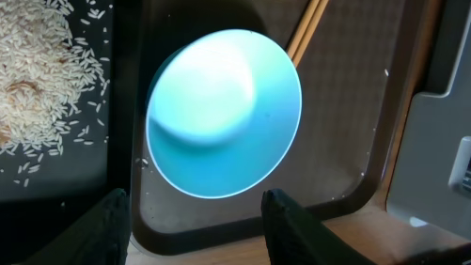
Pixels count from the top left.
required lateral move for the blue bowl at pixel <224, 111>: Right.
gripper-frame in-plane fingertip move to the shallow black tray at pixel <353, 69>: Right: 6.4 inches and down: 1.5 inches.
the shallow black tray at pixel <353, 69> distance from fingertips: 11.0 inches.
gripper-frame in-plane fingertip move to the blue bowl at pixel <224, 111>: Right: 1.0 inches and down: 2.0 inches.
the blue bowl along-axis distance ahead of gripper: 6.1 inches.
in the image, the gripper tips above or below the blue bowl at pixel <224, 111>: Below.
